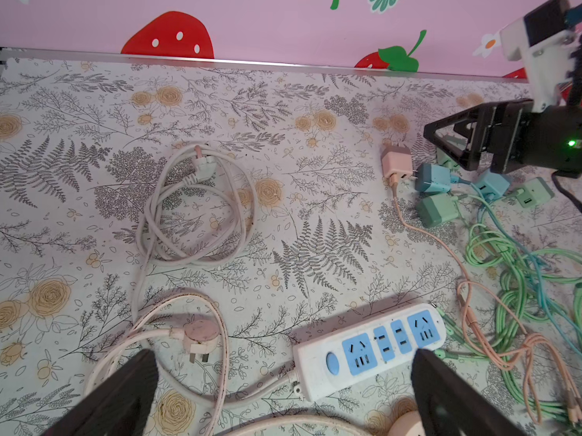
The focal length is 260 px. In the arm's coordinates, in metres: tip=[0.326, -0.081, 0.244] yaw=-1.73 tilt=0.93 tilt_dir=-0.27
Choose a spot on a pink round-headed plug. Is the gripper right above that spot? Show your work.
Pink round-headed plug: pixel (198, 333)
Going straight down, the gripper lands at: (253, 356)
Error right in the picture ~ -0.060 m
Error up in the picture ~ 0.022 m
Picture right, in the arm's axes = (cos(yaw), sin(yaw)) = (cos(-1.73), sin(-1.73)) = (-0.159, -0.987)
Picture up, in the arm's axes = (-sin(yaw), cos(yaw)) = (0.987, -0.159)
Move = error right * picture right + error up * picture up = -0.060 * (-0.159, -0.987) + 0.022 * (0.987, -0.159) = (0.031, 0.056) m
New position = tip + move = (0.326, -0.081) + (0.031, 0.056) = (0.357, -0.025) m
Length of the move = sqrt(0.031**2 + 0.056**2) = 0.064 m
Lined up (within 0.02 m)? 0.064 >= 0.02, so no
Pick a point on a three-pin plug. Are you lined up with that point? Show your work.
Three-pin plug: pixel (202, 166)
Going straight down, the gripper lands at: (253, 356)
Error right in the picture ~ -0.082 m
Error up in the picture ~ 0.218 m
Picture right, in the arm's axes = (cos(yaw), sin(yaw)) = (cos(-1.73), sin(-1.73)) = (-0.159, -0.987)
Picture up, in the arm's axes = (-sin(yaw), cos(yaw)) = (0.987, -0.159)
Move = error right * picture right + error up * picture up = -0.082 * (-0.159, -0.987) + 0.218 * (0.987, -0.159) = (0.228, 0.046) m
New position = tip + move = (0.326, -0.081) + (0.228, 0.046) = (0.554, -0.035) m
Length of the move = sqrt(0.228**2 + 0.046**2) = 0.233 m
Lined up (within 0.02 m)? 0.233 >= 0.02, so no
